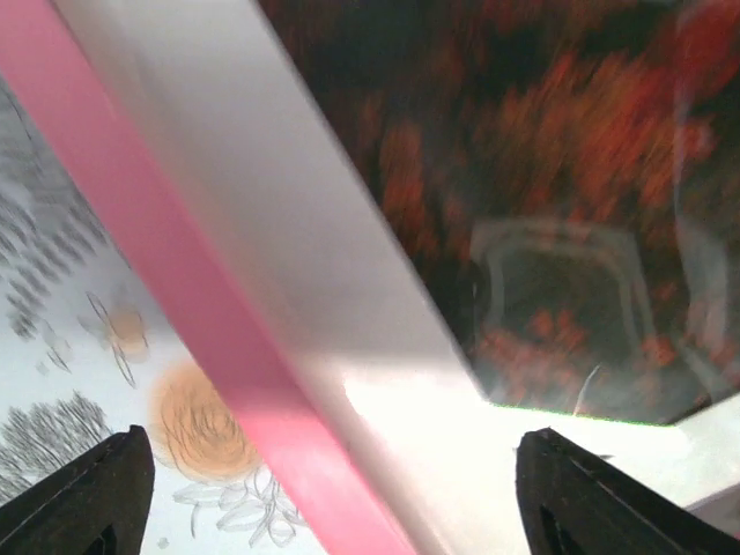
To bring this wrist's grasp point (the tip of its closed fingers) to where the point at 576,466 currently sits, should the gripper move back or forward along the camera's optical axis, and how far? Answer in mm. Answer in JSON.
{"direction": "back", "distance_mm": 19}

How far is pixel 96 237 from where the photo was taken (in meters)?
0.152

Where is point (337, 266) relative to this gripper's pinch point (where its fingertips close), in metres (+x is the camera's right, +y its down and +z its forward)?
(-0.004, -0.038, 0.061)

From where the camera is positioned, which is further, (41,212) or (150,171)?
(41,212)

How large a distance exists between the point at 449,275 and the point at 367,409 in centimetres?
5.0

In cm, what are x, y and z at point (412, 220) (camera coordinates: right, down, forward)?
(1.2, -1.7, 15.5)

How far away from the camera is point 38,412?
0.157 metres

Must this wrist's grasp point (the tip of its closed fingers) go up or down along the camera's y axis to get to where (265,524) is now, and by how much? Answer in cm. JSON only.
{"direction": "down", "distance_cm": 4.8}

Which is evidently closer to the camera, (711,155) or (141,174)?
(141,174)

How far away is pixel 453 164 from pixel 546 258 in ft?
0.132

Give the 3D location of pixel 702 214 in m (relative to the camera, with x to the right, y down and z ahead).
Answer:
(0.098, -0.019, 0.156)

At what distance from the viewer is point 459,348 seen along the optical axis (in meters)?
0.160

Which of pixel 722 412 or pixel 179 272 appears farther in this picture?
pixel 722 412

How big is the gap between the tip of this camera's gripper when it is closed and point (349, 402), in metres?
0.066

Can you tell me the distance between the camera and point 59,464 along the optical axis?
0.159 m

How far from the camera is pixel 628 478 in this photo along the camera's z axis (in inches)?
2.85

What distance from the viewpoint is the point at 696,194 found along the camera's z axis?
0.155 m

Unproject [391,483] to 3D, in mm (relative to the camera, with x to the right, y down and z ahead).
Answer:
(7, 67, 164)

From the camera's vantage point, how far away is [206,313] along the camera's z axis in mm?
132

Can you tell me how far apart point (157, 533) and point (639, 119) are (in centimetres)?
20.1

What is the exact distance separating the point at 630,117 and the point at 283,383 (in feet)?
0.416

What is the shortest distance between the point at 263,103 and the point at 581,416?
13.9cm

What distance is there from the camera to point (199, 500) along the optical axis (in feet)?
0.532

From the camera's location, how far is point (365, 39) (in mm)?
149

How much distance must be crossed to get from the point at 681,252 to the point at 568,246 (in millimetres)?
33
